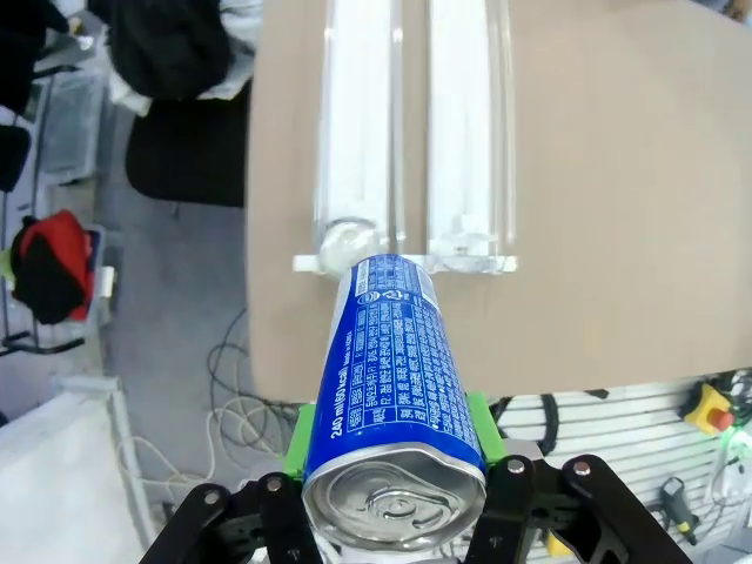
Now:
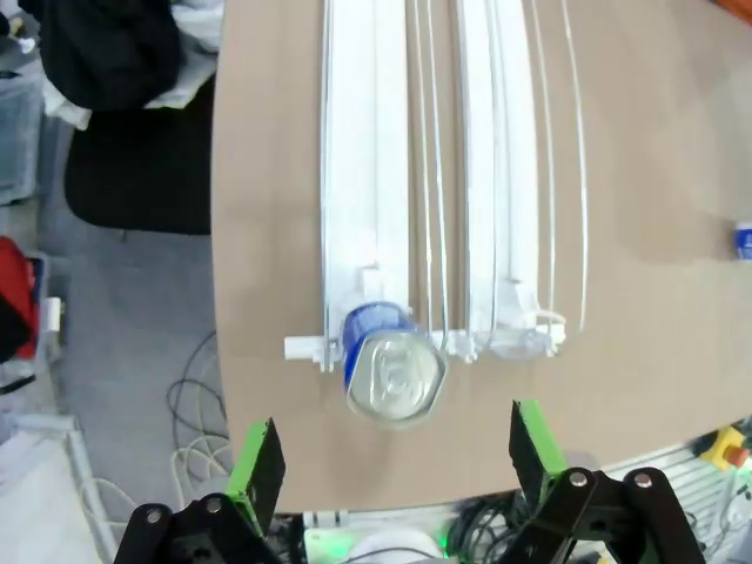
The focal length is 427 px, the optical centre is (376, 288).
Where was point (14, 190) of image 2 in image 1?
[75, 171]
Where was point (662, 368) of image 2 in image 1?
[615, 305]
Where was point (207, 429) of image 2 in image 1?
[242, 391]
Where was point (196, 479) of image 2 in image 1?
[228, 439]
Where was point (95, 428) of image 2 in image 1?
[138, 388]
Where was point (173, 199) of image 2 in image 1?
[221, 176]
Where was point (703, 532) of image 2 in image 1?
[696, 505]
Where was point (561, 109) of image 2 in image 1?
[512, 88]
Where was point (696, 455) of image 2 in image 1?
[681, 417]
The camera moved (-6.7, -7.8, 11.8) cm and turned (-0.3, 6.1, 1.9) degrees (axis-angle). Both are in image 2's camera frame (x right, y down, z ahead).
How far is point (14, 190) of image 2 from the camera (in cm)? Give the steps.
In image 1: (75, 171)
Lens distortion: too large to triangulate
Estimated depth ≈ 97.5 cm
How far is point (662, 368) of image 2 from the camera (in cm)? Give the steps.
In image 1: (615, 305)
Lens distortion: too large to triangulate
Estimated depth ≈ 39.5 cm
